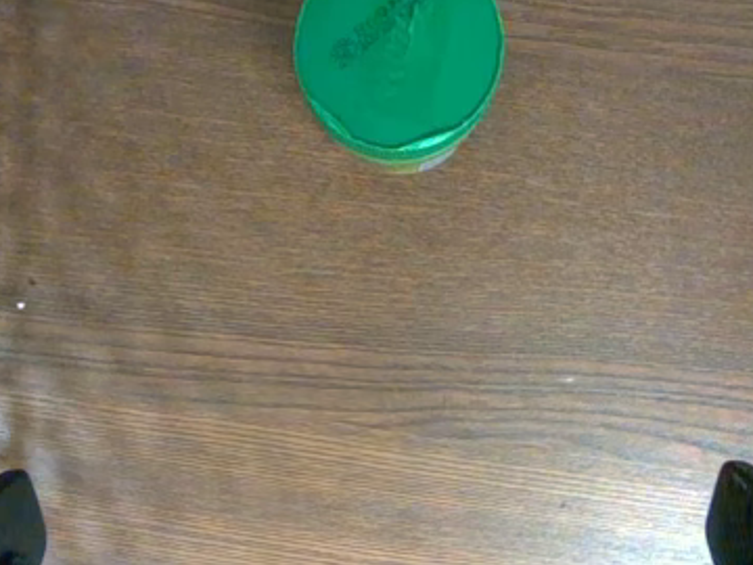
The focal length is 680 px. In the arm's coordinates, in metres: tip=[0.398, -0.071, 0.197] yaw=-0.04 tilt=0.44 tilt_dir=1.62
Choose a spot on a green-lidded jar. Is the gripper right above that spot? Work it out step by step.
Green-lidded jar: at (400, 30)
Spot straight below the gripper: (396, 334)
Offset right in the picture: about 0.002 m
Offset up in the picture: about 0.104 m
Picture right, in the arm's axes = (cos(yaw), sin(yaw)) = (cos(-0.04), sin(-0.04)) = (0.999, -0.040)
Picture up, in the arm's axes = (-sin(yaw), cos(yaw)) = (0.040, 0.999)
Move = offset right * picture right + offset up * picture up = 0.002 * (0.999, -0.040) + 0.104 * (0.040, 0.999) = (0.006, 0.104) m
Goal = tip + move = (0.398, -0.071) + (0.006, 0.104) = (0.404, 0.033) m
Length of the move = sqrt(0.006^2 + 0.104^2) = 0.104 m
Lined up (within 0.02 m)? 0.104 >= 0.02, so no
